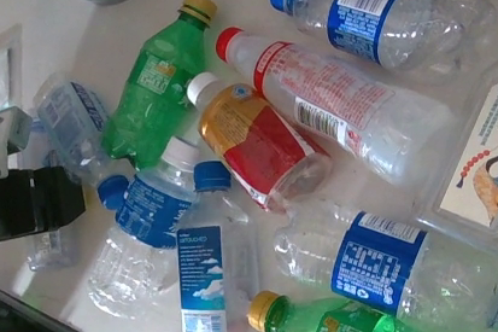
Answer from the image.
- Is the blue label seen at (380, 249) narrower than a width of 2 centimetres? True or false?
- False.
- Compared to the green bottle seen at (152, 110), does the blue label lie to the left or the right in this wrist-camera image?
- Right.
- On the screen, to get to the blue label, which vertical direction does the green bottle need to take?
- Down.
